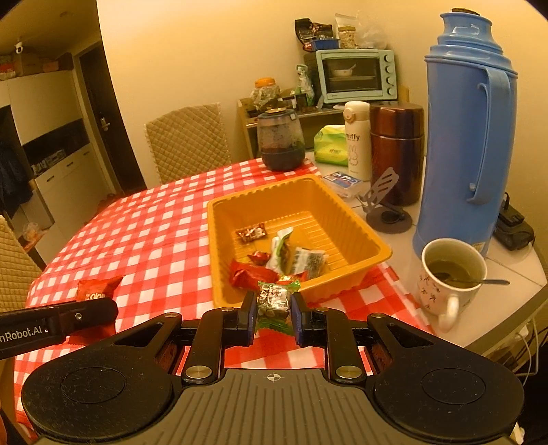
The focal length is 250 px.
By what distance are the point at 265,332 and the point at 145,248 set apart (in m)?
0.343

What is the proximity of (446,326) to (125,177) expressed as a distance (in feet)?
12.053

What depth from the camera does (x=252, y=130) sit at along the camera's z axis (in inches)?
44.80

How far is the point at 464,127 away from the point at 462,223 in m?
0.123

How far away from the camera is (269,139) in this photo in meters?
0.641

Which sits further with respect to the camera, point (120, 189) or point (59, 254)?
point (120, 189)

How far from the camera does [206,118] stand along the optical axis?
1216mm

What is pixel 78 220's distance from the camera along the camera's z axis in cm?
218.6

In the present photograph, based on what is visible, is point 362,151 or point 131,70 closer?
point 362,151

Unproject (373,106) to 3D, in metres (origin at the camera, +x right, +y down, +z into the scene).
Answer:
(0.188, -0.245, 0.413)

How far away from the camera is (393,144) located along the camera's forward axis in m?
0.407

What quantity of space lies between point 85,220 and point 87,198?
272 mm

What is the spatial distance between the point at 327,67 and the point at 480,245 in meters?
1.174

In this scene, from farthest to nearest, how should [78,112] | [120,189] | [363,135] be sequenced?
[120,189]
[78,112]
[363,135]

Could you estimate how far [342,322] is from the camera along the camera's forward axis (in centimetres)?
8.4

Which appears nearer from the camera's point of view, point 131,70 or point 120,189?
point 131,70

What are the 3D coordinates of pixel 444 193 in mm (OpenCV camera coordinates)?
(219, -55, 273)

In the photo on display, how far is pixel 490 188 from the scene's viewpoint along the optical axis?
0.199 meters

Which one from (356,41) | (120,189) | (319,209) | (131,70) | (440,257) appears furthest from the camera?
(120,189)

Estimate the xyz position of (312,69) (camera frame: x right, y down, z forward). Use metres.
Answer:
(0.208, -0.890, 1.146)

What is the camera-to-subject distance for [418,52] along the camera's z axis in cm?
83.5

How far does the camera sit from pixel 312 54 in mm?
1082

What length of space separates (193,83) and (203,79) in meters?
0.065
